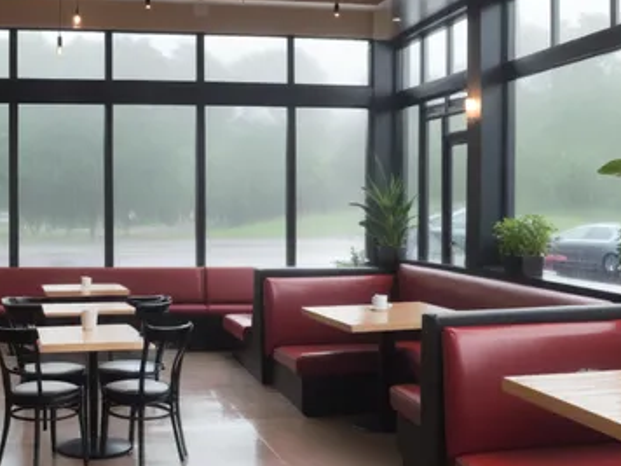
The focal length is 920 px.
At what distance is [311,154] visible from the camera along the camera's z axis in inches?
404

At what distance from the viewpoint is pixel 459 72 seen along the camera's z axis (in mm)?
8467

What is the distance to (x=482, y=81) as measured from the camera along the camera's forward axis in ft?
24.9

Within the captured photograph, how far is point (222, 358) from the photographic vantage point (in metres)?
8.92

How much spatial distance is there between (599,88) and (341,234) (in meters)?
4.42

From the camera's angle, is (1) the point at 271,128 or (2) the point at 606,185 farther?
(1) the point at 271,128

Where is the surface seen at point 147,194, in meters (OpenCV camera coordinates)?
(-1.77, -0.42, 10.00)

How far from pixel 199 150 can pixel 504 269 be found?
421cm

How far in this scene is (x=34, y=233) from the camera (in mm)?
9818

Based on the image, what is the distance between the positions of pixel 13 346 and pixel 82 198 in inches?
192

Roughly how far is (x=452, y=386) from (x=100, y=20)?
6729mm

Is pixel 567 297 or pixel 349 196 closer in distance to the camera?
pixel 567 297

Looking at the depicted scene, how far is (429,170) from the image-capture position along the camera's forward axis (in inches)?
371

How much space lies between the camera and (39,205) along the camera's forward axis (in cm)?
979

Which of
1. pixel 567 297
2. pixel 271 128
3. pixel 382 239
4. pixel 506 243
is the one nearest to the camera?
pixel 567 297

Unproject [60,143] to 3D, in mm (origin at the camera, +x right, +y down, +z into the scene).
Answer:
(-2664, -947, 9782)

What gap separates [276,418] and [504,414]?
2.55 meters

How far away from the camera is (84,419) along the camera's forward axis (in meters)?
5.25

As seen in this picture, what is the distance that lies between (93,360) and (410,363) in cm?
227

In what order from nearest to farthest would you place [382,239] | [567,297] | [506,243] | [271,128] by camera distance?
[567,297], [506,243], [382,239], [271,128]

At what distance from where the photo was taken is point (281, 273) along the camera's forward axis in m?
7.51

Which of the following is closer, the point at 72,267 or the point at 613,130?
the point at 613,130

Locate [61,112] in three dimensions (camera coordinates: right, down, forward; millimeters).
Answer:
(-2640, -1278, 9758)
